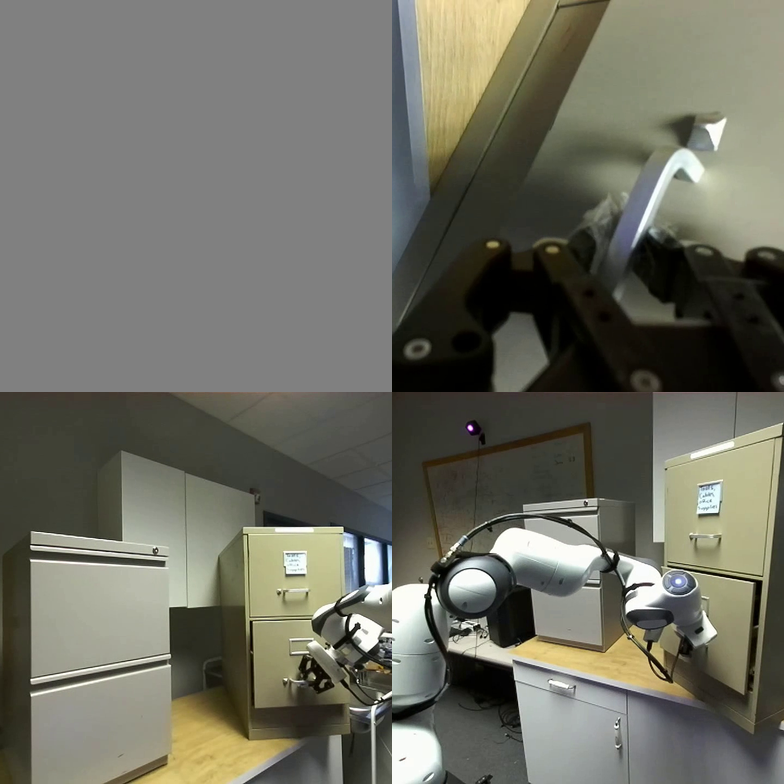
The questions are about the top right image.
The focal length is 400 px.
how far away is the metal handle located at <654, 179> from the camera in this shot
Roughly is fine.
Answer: 151 mm.
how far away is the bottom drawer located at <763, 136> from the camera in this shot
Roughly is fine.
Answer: 183 mm.
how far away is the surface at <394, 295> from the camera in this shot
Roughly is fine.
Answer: 303 mm.
